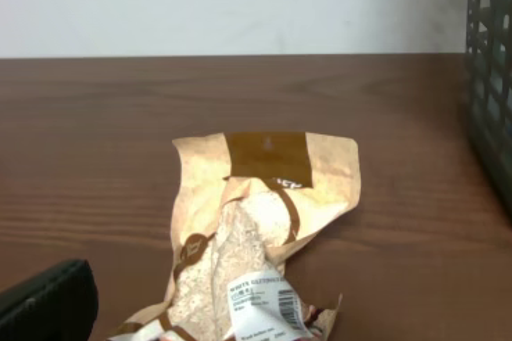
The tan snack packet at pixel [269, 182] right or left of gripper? Left.
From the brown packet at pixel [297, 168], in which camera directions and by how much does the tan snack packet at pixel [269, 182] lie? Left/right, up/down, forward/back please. 2.1 cm left, 1.0 cm down, 0.0 cm back.
